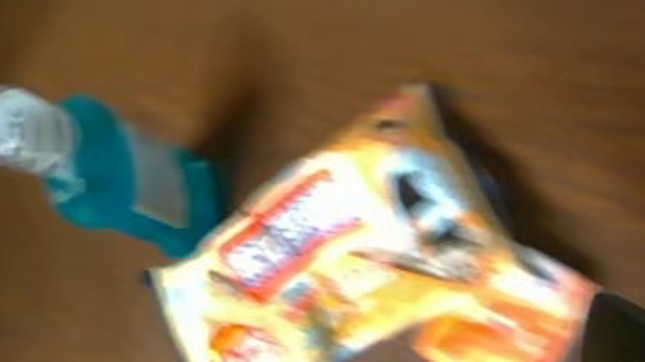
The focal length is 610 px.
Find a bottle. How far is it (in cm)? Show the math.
Location: (132, 184)
Endpoints: (63, 216), (118, 117)
Apparent span = sqrt((118 - 63)**2 + (216 - 117)**2) = 113 px
True span ~ 6.1 cm
Depth = focal length * true span / apparent span = 610 * 6.1 / 113 = 32.9 cm
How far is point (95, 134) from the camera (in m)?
0.317
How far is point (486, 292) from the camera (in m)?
0.282
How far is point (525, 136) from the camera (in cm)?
34.2
